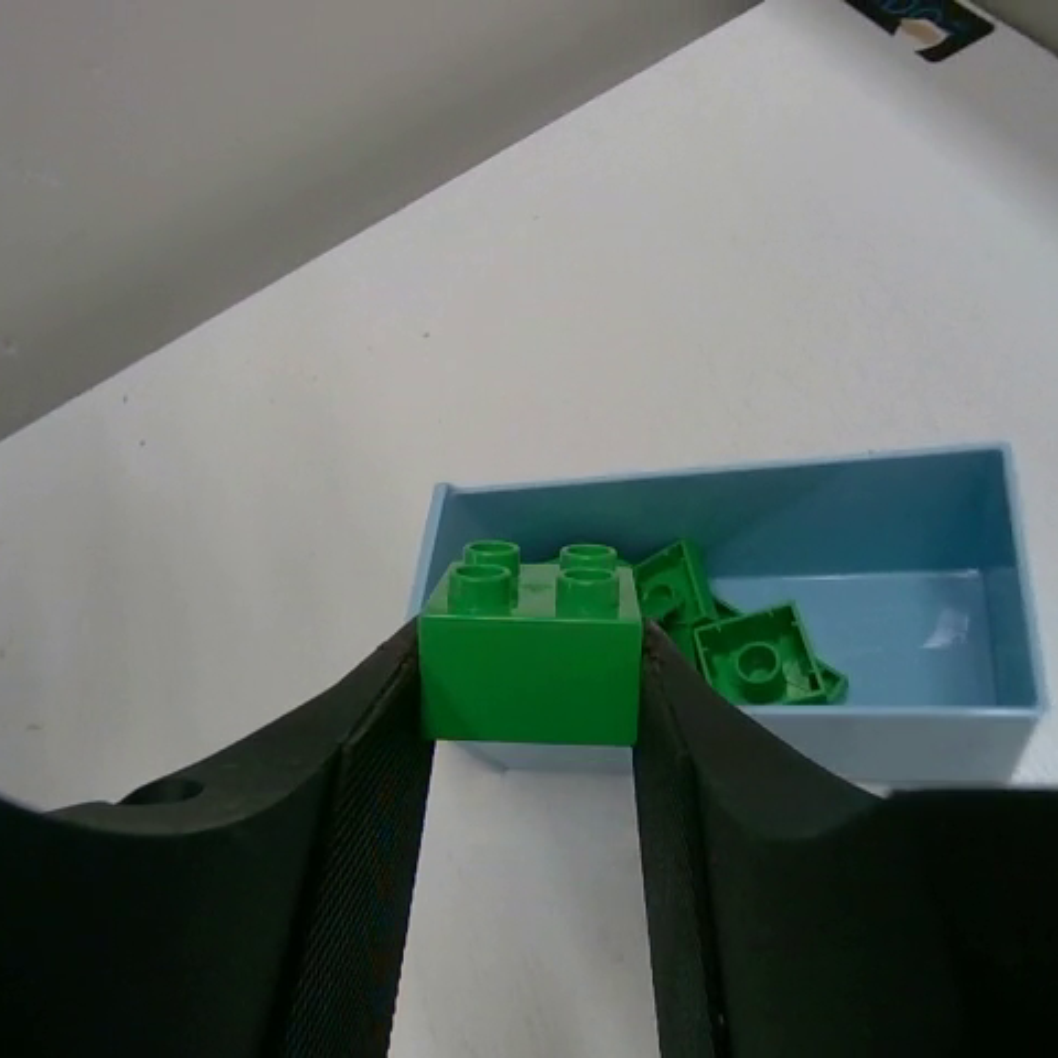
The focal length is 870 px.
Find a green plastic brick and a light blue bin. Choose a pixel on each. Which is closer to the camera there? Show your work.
Green plastic brick: at (530, 649), depth ≈ 12.4 cm
Light blue bin: at (895, 552), depth ≈ 27.5 cm
Comparison: 12.4 < 27.5
Closer to the camera: green plastic brick
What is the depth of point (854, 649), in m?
0.279
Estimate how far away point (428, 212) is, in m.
0.473
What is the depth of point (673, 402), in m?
0.356
